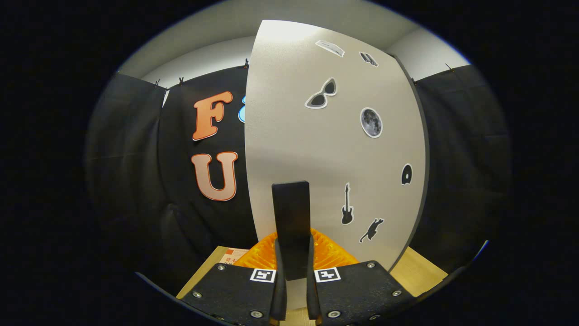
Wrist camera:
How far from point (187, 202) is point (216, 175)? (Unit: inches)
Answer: 12.7 inches
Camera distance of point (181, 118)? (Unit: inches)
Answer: 27.5 inches
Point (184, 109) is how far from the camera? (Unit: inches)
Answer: 27.4 inches
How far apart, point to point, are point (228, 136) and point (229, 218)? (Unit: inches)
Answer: 20.7 inches
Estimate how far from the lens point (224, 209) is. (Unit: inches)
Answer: 29.7 inches
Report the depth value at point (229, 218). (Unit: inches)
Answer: 29.8 inches
